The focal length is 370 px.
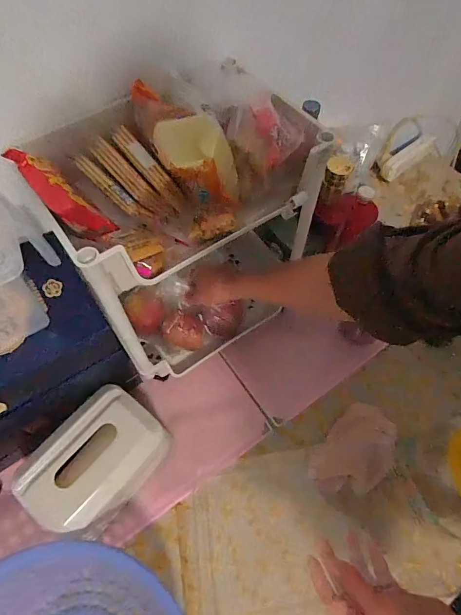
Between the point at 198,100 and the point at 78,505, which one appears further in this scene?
the point at 78,505

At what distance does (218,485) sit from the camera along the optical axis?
547 mm

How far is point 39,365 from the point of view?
43.6 cm

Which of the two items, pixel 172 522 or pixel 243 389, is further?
pixel 243 389

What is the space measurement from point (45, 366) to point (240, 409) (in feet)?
0.979

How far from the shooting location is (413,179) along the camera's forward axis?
863 mm

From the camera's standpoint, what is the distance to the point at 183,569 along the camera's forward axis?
495 millimetres

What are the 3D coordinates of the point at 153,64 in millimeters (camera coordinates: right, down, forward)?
(-79, -250, 382)

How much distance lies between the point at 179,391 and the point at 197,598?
272 millimetres

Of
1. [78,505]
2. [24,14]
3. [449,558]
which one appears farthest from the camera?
[449,558]

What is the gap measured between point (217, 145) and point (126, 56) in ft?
0.408

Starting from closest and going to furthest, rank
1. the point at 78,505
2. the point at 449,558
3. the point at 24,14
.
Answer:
1. the point at 24,14
2. the point at 78,505
3. the point at 449,558

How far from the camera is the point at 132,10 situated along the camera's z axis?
1.100 feet

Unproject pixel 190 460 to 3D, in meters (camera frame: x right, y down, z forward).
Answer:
(-0.060, 0.231, 0.561)

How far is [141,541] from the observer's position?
0.512 meters

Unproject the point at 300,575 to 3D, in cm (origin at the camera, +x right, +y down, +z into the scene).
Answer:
(9.4, 35.9, 49.8)

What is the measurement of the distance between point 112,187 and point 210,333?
0.888 feet

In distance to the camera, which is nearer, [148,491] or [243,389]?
[148,491]

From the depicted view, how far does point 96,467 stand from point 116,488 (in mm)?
37

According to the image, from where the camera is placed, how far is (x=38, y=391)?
0.453 meters

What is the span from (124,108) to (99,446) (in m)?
0.409

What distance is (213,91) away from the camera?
390 millimetres

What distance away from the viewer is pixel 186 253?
39.1 cm
